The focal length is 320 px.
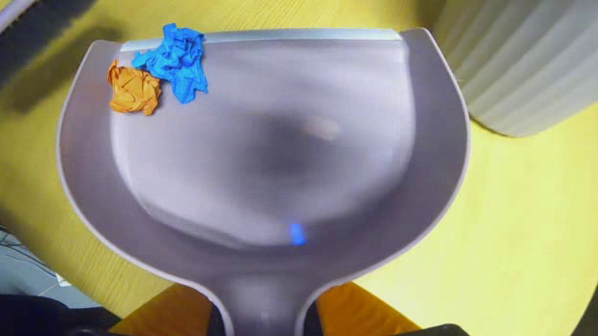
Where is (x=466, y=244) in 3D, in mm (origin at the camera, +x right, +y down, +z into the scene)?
(117, 63, 188)

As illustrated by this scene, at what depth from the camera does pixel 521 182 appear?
20.6 cm

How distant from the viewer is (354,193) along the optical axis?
0.525ft

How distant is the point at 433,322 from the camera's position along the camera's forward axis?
6.69 inches

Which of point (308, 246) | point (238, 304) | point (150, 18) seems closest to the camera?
point (238, 304)

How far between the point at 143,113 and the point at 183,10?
152 millimetres

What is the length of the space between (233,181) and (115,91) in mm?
93

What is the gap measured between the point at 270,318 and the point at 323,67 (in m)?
0.148

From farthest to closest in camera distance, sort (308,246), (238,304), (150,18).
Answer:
(150,18), (308,246), (238,304)

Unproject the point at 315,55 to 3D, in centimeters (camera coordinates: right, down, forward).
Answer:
(1.1, -7.3, 16.8)

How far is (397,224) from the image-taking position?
0.446 feet

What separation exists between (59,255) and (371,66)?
10.12 inches

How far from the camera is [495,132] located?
0.217m

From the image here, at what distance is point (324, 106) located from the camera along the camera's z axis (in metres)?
0.171

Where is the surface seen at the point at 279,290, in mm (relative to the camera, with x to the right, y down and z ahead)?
(-6, 56, 115)

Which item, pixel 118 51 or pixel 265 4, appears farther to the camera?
pixel 265 4

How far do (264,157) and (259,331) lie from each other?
0.326 feet

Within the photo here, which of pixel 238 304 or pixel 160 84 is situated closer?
pixel 238 304

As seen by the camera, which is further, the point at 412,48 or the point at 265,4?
the point at 265,4

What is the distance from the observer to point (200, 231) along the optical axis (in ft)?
0.487

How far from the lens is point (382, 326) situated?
0.090 meters

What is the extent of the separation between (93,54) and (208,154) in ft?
0.322

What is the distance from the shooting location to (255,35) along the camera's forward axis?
16.2 cm
